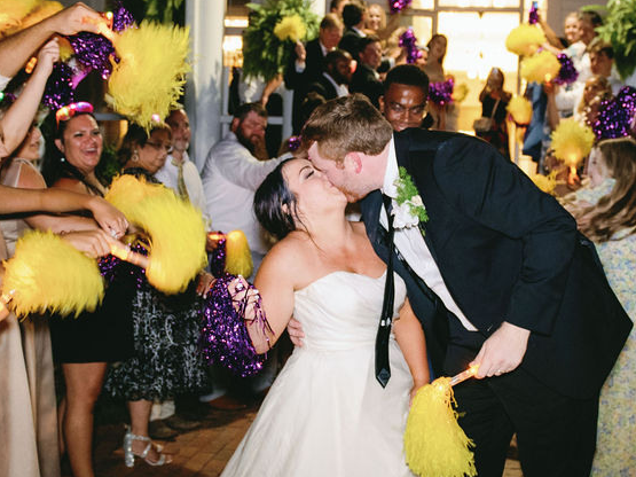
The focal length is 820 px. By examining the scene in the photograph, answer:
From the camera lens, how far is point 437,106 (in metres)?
8.67

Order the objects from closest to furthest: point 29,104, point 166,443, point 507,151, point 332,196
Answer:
point 332,196, point 29,104, point 166,443, point 507,151

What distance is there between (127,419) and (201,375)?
1.50 meters

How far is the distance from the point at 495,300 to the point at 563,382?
1.26 feet

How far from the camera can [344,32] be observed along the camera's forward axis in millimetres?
8223

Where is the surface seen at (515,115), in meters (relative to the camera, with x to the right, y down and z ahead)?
(2.01, -1.25, 8.41)

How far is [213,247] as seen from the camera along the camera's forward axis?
524cm

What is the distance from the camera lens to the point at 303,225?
3.17 metres

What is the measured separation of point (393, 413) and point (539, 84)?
232 inches

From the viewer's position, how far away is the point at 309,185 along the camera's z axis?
311 centimetres

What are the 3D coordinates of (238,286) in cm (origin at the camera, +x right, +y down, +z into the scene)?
(-29, 18, 303)

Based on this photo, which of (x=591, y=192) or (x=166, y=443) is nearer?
(x=591, y=192)

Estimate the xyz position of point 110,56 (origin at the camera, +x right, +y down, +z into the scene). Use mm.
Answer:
(-883, -772, 3549)

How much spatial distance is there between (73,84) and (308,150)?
147 cm

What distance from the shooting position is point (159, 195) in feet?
10.4

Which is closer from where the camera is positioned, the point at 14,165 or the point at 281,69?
the point at 14,165

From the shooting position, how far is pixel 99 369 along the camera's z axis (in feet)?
15.8

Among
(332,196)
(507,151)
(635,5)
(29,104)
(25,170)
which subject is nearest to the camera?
(332,196)

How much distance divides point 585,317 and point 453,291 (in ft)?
1.65

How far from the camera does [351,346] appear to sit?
124 inches

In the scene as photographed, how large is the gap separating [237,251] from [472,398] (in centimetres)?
153

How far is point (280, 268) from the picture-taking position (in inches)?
120

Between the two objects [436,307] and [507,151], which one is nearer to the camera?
[436,307]
